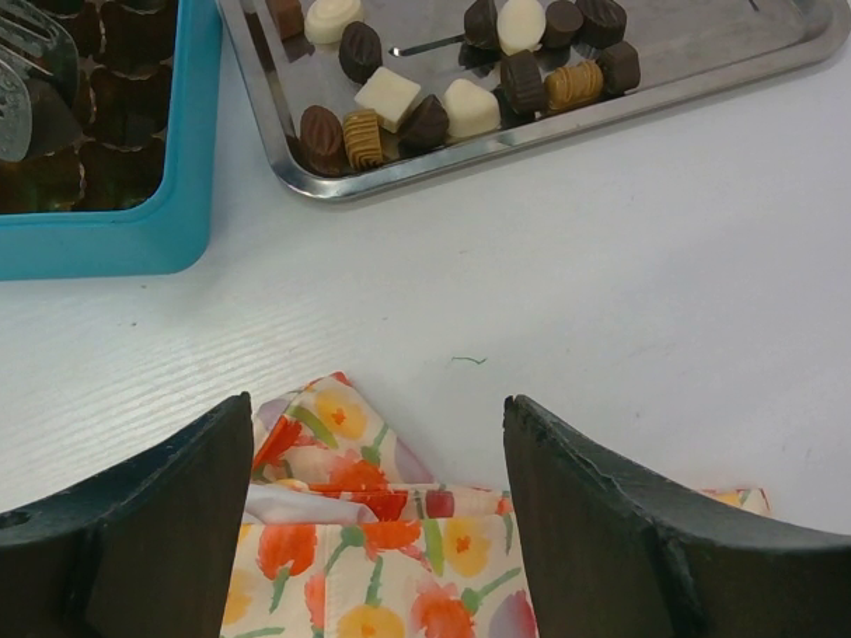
Q1. If this photo were cut into a left photo and a right photo, which one, left or right, would the teal box at (147, 239) mostly be missing from?
A1. right

Q2. Because of the steel tray at (714, 45), which side of the frame is the safe lane, left or right?
A2. left

